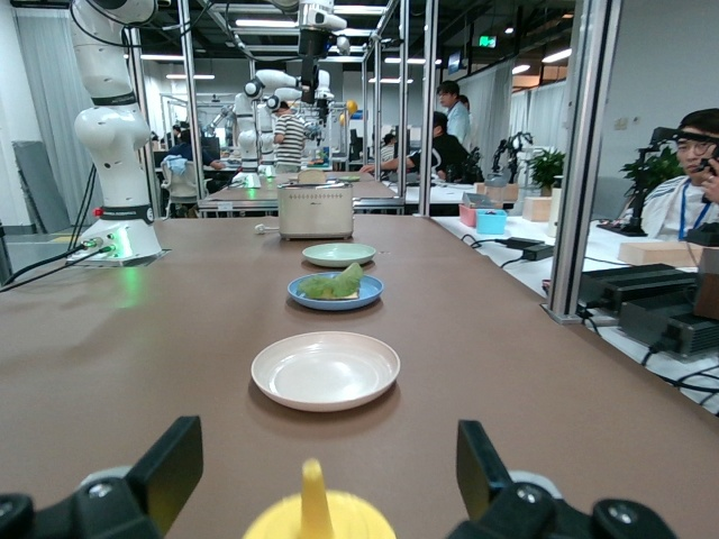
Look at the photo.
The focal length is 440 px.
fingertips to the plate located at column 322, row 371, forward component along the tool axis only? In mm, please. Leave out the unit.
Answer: 429
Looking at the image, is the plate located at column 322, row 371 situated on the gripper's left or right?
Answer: left
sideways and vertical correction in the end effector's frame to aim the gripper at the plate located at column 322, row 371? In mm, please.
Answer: 40 left, 129 down
